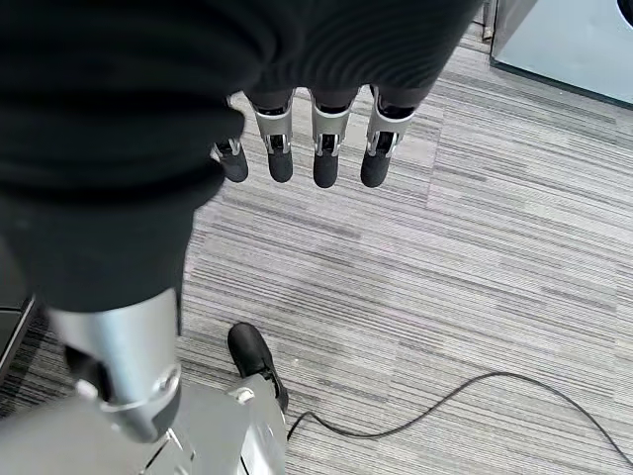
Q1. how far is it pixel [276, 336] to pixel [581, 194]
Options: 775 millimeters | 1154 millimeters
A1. 775 millimeters

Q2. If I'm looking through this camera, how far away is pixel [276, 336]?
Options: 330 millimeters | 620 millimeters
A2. 620 millimeters

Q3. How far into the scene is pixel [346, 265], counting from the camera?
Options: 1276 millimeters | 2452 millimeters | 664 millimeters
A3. 664 millimeters

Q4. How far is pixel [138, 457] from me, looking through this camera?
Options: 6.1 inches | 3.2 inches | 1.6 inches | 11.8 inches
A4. 6.1 inches

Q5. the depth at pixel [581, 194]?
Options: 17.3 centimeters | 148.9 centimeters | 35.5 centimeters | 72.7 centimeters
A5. 72.7 centimeters

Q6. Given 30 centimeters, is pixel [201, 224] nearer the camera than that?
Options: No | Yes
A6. No

